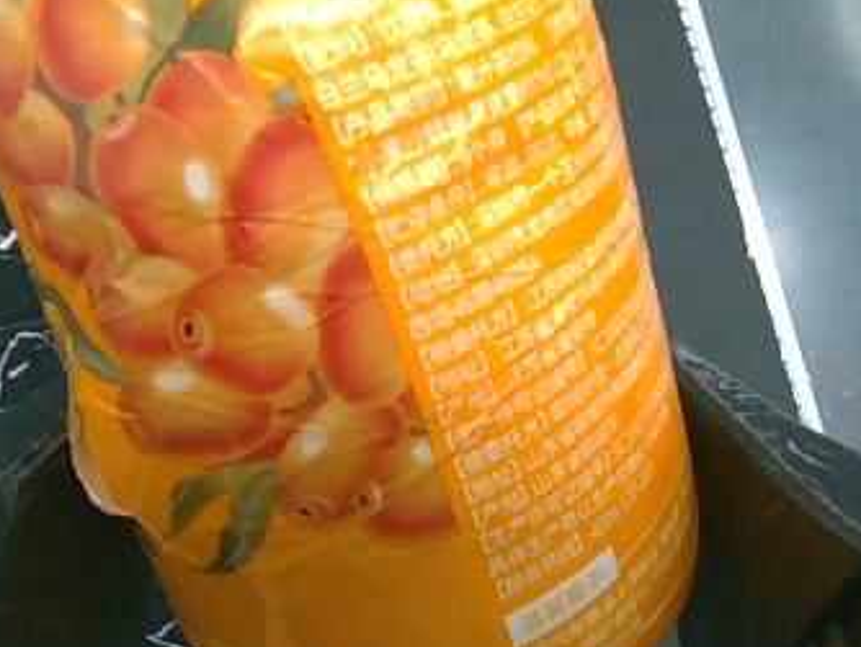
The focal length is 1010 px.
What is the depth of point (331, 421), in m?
0.080
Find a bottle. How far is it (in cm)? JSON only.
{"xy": [284, 60], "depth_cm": 7.1}
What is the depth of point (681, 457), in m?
0.107
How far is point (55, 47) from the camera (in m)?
0.075
